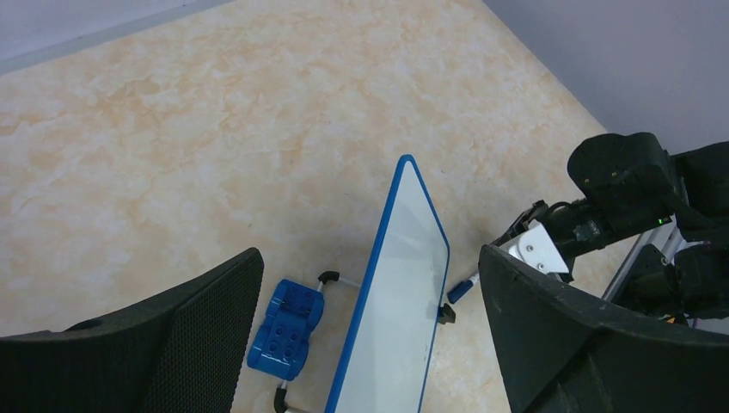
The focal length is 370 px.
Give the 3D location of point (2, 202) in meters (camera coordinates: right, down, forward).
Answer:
(-0.372, -0.004, 0.371)

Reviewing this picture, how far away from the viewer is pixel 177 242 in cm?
40.8

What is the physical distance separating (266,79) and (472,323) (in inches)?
17.14

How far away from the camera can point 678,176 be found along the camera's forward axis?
331mm

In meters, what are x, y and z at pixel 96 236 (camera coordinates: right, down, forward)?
(-0.287, 0.031, 0.386)

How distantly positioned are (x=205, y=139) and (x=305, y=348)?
0.280 m

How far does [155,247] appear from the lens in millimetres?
399

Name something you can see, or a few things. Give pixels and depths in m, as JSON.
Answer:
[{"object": "whiteboard", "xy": [395, 300], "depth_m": 0.311}, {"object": "blue toy brick", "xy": [286, 326], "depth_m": 0.377}]

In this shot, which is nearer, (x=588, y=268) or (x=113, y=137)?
(x=113, y=137)

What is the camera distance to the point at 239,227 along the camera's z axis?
43.5cm

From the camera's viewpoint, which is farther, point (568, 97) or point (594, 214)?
point (568, 97)

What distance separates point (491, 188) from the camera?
22.65 inches

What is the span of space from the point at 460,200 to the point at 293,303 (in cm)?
28.6

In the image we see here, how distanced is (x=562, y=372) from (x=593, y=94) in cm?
83.6

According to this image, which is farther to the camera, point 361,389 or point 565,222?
point 565,222

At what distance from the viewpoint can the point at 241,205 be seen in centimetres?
44.6

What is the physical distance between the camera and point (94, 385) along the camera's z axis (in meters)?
0.062

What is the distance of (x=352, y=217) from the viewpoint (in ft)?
1.591
